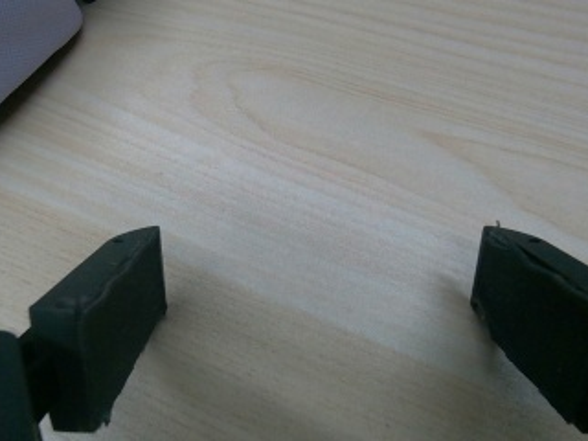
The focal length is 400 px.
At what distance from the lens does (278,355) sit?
100 millimetres

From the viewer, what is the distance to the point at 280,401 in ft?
0.31

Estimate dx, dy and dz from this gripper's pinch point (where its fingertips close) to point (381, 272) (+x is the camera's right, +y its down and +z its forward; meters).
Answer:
(0.018, 0.008, -0.002)

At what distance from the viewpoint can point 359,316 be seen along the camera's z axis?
0.10 m

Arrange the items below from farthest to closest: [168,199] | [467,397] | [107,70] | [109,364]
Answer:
[107,70], [168,199], [467,397], [109,364]

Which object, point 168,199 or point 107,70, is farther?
point 107,70

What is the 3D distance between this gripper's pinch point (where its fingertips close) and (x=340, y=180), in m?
0.02

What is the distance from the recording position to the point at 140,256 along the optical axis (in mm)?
76

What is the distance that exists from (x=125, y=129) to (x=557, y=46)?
16.4cm

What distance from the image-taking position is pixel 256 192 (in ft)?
0.40

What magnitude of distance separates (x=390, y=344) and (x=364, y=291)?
0.59 inches

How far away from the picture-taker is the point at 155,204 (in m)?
0.12

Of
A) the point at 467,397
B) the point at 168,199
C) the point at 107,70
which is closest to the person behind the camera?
the point at 467,397

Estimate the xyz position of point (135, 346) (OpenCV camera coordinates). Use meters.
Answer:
(-0.030, 0.024, 0.075)

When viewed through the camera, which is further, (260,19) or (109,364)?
(260,19)

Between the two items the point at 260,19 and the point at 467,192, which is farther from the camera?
the point at 260,19

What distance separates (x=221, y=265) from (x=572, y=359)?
81 mm

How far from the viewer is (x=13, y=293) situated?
0.11 m

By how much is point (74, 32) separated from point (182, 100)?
5.3cm

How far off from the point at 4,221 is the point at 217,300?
71mm

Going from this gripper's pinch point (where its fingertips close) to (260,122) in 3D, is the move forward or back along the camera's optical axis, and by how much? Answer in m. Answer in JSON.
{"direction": "forward", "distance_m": 0.023}

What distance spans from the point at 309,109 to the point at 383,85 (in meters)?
0.03

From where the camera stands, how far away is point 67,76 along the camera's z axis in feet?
0.48

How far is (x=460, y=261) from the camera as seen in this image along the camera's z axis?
0.11 meters

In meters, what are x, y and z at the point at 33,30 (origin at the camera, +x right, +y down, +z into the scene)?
(-0.087, -0.063, 0.130)

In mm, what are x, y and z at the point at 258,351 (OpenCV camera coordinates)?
(-9, 33, 101)

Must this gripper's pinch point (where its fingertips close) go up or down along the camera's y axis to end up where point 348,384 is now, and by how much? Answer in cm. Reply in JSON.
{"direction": "down", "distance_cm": 3.4}
